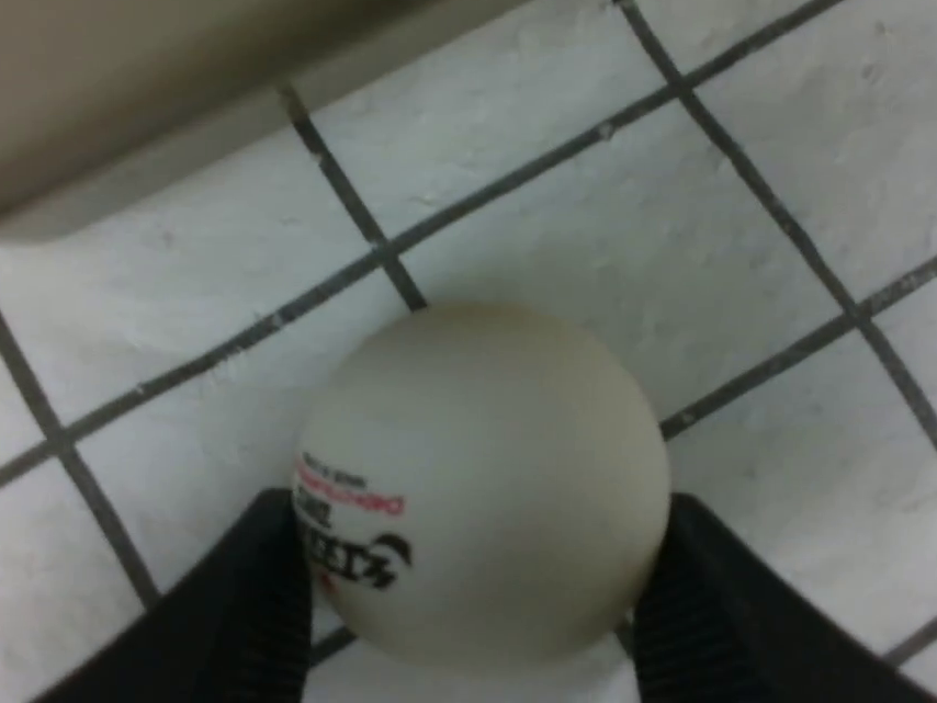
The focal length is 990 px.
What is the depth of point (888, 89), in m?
0.142
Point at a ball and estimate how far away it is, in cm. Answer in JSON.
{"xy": [482, 468], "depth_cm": 9.9}
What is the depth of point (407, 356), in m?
0.108
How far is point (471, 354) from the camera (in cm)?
10.6
